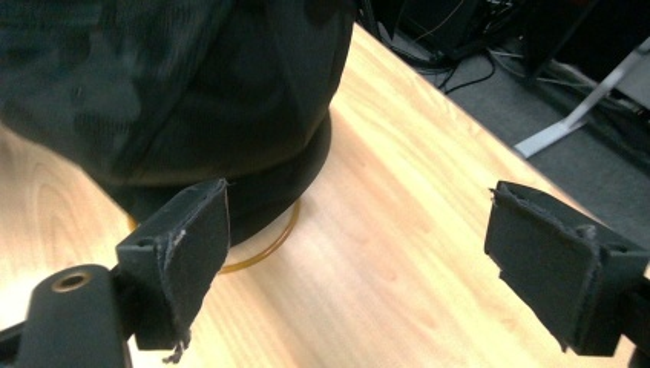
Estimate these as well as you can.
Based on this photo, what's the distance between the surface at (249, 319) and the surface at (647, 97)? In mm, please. ~1662 mm
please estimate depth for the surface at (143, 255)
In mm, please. ~62 mm
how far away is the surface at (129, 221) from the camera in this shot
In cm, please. ~29.3 cm
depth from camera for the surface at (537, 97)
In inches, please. ~64.2 in
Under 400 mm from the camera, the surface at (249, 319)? Yes
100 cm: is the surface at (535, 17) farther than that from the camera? Yes
